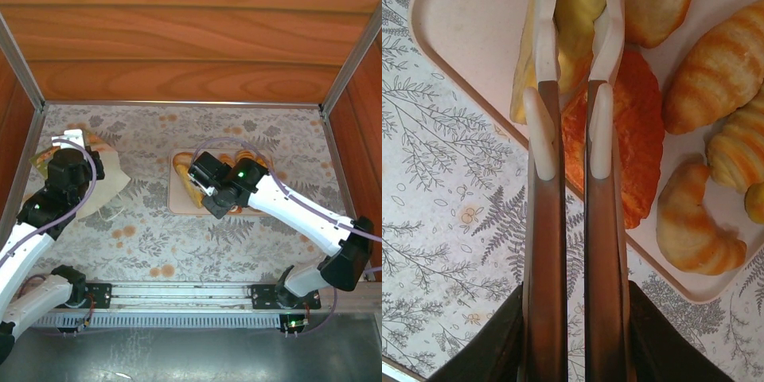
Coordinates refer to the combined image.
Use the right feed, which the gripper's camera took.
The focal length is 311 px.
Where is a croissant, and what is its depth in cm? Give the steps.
Position in the image: (723, 67)
Edges: (698, 41), (750, 99)
Apparent size = √((750 − 698)² + (99 − 41)²) = 78 px
Real size ≈ 6.6 cm
Depth = focal length × real size ÷ apparent size = 311 × 6.6 ÷ 78 = 26.3 cm
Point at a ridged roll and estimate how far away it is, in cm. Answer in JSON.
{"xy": [762, 131], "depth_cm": 26.6}
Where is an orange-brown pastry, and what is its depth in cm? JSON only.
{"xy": [635, 135], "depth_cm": 23.3}
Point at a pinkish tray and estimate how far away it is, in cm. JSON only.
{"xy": [471, 48], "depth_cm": 23.4}
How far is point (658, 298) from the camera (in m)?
0.321
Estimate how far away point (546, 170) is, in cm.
8.6
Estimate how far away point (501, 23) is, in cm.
23.6
